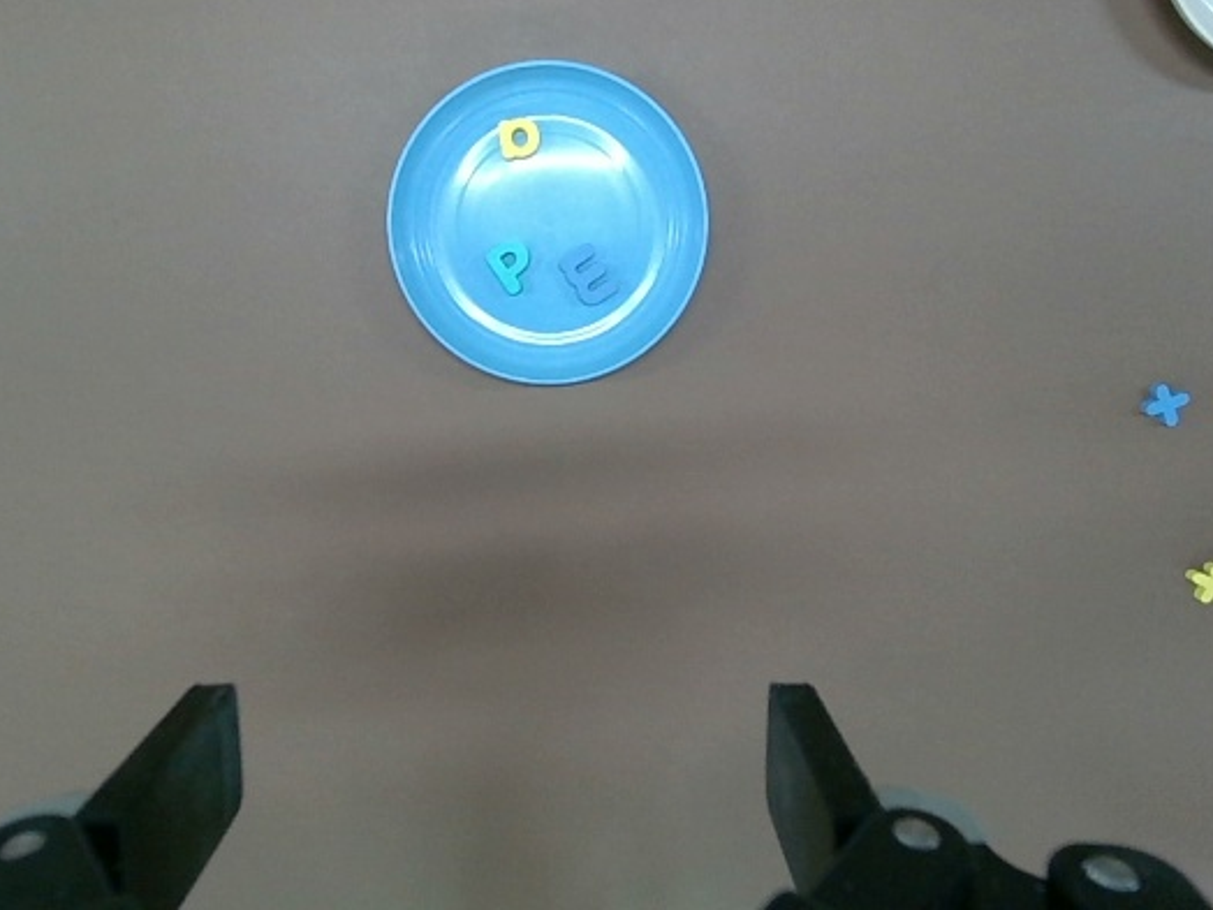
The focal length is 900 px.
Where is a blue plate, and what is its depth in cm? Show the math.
Location: (440, 297)
Opposite edges: (548, 61), (548, 385)
Size in the image = 385 - 61 = 324 px
Real size ≈ 19.8 cm
Depth = focal length · real size / size in the image = 900 · 19.8 / 324 = 55.0 cm
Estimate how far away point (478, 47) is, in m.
0.559
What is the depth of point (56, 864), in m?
0.100
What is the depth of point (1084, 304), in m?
0.589
